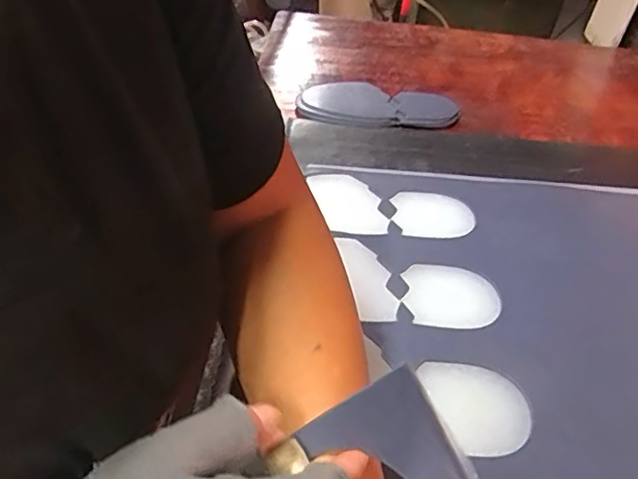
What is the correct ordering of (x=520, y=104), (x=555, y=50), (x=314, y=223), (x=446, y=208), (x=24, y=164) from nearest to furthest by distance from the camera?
(x=24, y=164) < (x=314, y=223) < (x=446, y=208) < (x=520, y=104) < (x=555, y=50)

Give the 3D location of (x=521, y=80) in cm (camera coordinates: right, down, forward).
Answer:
(33.0, -25.8, 92.3)

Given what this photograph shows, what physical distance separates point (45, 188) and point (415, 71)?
779 millimetres

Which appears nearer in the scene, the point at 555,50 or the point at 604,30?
the point at 555,50

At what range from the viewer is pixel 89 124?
20.7 centimetres

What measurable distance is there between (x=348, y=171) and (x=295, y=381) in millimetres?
352

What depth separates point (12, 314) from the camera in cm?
19.3

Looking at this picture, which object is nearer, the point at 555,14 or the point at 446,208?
the point at 446,208

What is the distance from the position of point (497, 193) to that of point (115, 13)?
50.9cm

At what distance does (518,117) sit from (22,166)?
2.396 feet

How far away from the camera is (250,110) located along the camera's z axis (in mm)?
315

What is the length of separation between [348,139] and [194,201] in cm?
46.2

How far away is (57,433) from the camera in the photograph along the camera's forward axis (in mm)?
210

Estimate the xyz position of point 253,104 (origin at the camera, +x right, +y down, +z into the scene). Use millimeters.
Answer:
(-37, -75, 320)

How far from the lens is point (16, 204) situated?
0.636 ft

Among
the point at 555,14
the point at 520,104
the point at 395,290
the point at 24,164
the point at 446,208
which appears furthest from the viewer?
the point at 555,14

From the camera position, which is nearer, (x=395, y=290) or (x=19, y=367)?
(x=19, y=367)

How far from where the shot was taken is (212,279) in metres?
0.30

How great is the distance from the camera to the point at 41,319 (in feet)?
0.66

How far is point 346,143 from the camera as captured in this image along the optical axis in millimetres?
709

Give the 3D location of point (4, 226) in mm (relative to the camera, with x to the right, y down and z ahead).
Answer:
(-105, -4, 191)

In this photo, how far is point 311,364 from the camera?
0.994 feet

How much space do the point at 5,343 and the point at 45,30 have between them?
106 mm
